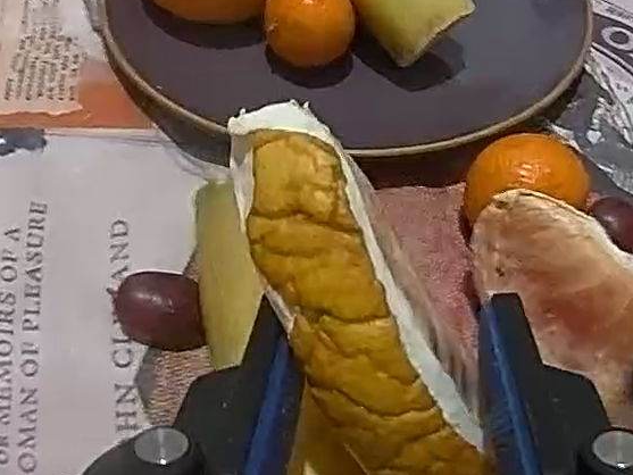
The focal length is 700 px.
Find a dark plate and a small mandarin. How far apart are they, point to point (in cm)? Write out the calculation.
Dark plate: at (513, 44), depth ≈ 27.0 cm
Small mandarin: at (310, 18), depth ≈ 23.4 cm
Difference in the image plane ≈ 7.5 cm
Depth difference = 27.0 - 23.4 = 3.6 cm
Total distance = √(difference in the image plane² + depth difference²) = √(7.5² + 3.6²) = 8.3 cm
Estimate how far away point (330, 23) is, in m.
0.236
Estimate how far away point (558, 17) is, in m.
0.276
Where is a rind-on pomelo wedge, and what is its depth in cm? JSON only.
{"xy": [365, 317], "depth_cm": 10.0}
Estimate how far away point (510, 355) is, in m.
0.099
